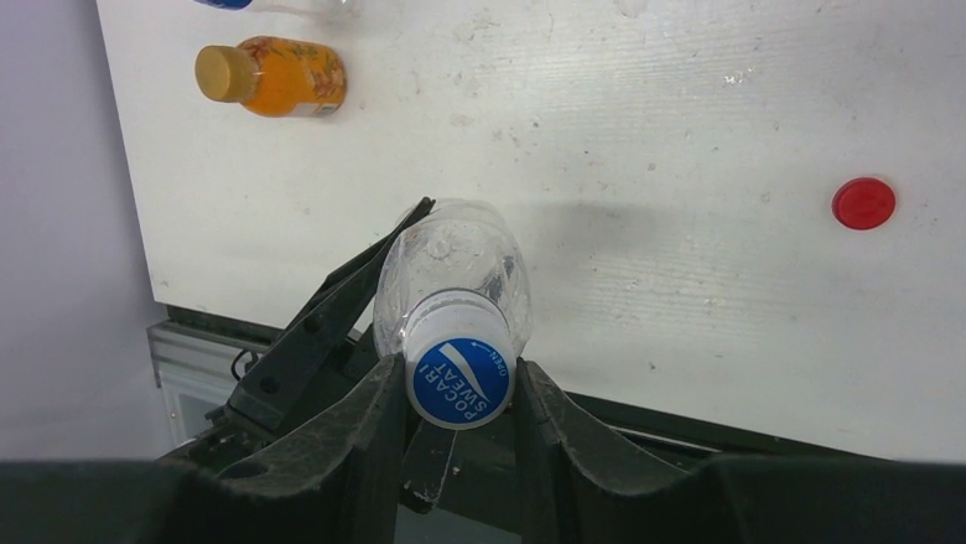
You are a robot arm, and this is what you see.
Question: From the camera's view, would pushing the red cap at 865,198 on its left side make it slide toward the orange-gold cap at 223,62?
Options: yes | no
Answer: no

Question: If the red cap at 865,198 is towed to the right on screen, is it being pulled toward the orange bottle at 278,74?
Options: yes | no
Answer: no

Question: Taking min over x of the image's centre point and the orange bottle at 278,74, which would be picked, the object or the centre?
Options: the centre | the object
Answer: the object

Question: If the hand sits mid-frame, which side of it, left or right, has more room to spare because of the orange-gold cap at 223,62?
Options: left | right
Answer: right

